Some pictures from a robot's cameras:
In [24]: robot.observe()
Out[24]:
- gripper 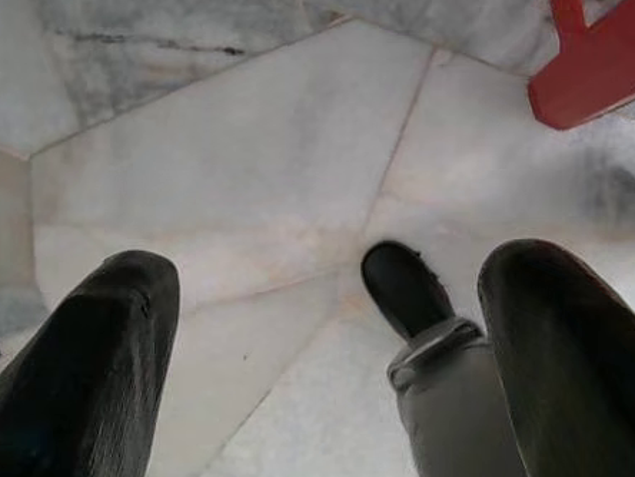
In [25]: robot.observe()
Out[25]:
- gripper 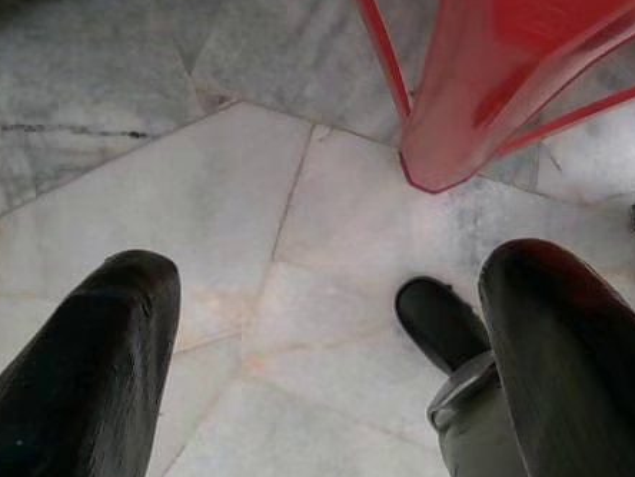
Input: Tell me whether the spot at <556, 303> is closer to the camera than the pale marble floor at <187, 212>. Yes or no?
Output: yes
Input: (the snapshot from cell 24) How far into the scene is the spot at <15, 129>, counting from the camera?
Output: 639 mm
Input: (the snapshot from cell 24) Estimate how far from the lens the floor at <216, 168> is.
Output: 628 mm
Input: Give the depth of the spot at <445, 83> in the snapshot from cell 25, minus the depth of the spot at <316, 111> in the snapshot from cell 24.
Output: -269 mm
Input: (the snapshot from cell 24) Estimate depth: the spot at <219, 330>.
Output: 647 mm
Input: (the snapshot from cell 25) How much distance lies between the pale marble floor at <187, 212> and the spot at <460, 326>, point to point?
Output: 328 mm
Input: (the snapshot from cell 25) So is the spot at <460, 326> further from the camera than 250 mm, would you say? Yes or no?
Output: yes
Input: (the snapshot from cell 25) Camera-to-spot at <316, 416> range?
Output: 661 mm
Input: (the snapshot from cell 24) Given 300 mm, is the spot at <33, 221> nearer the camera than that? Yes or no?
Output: no
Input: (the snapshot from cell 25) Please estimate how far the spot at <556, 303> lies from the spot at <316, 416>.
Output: 613 mm
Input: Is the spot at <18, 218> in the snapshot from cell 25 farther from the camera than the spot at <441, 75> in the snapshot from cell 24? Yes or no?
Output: yes
